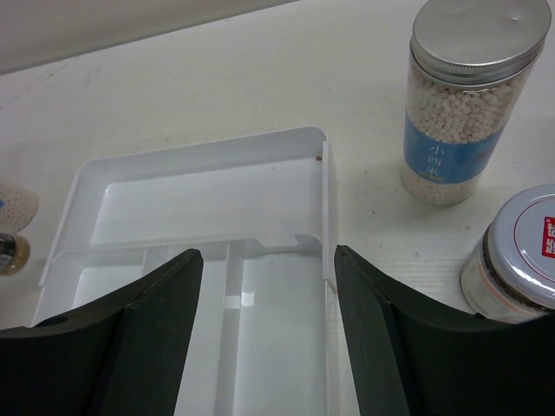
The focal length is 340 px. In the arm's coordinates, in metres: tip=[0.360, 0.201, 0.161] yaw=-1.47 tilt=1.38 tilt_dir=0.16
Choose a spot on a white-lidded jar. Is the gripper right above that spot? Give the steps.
White-lidded jar: at (507, 273)
Going straight down, the gripper lands at: (327, 316)
Offset right in the picture ≈ 0.104 m
Offset up in the picture ≈ -0.004 m
Picture right, in the arm's axes = (cos(yaw), sin(yaw)) = (cos(-1.47), sin(-1.47)) = (0.101, -0.995)
Picture up, in the arm's axes = (-sin(yaw), cos(yaw)) = (0.995, 0.101)
Move = offset right × picture right + offset up × picture up = 0.104 × (0.101, -0.995) + (-0.004) × (0.995, 0.101) = (0.007, -0.104) m
New position = tip + move = (0.360, 0.201) + (0.007, -0.104) = (0.367, 0.097) m
Distance to move = √(0.007² + (-0.104)²) = 0.104 m
Lined up (within 0.02 m)? 0.104 ≥ 0.02, so no
